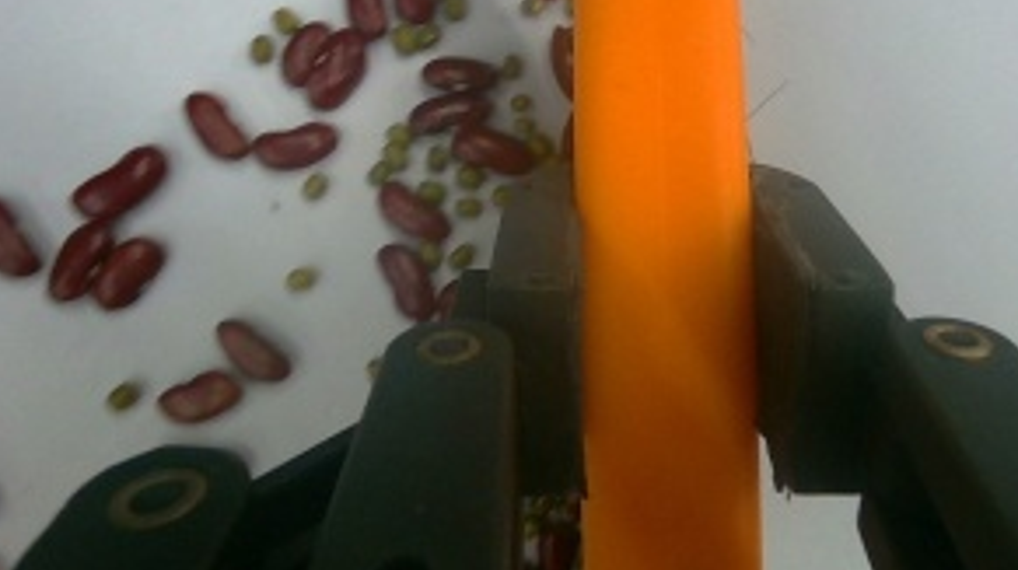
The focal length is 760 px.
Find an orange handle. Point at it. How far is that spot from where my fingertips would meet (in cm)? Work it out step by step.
Where the fingertips would meet: at (660, 281), depth: about 11.2 cm
Orange handle: at (659, 92), depth: about 8.2 cm
Forward = object depth - fingertip depth = 8.2 - 11.2 = -3.0 cm
Right of the fingertips: about -0.3 cm
Down from the fingertips: about -2.2 cm
Total distance = sqrt(forward^2 + right^2 + down^2) = sqrt((-3.0)^2 + (-0.3)^2 + (-2.2)^2) = 3.7 cm
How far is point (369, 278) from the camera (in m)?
0.15
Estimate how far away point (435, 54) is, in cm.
15.7
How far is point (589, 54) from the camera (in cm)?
8.4
